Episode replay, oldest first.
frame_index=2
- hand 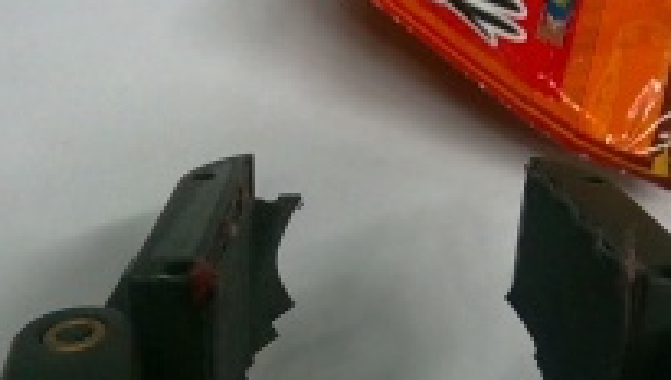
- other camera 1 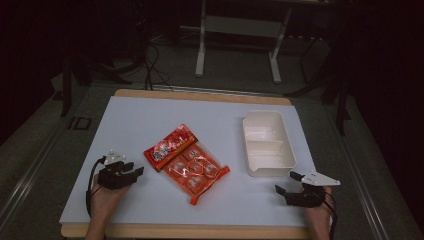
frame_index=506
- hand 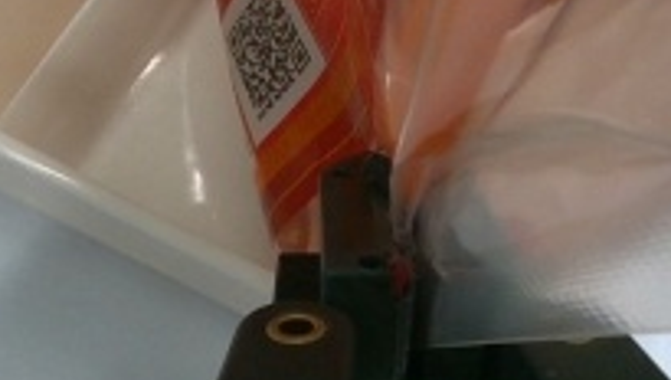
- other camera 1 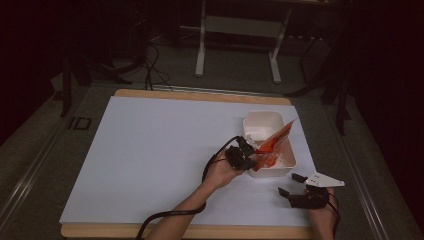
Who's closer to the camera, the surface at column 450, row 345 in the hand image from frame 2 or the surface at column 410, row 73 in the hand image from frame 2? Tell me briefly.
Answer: Looks like the surface at column 450, row 345 in the hand image from frame 2.
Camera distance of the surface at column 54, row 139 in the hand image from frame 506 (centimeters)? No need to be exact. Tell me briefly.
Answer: About 16 cm from the camera.
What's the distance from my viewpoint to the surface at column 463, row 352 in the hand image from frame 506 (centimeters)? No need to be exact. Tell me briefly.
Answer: About 8 cm.
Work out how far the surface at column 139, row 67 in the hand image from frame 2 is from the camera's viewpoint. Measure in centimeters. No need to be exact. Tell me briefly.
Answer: It's about 14 cm away.
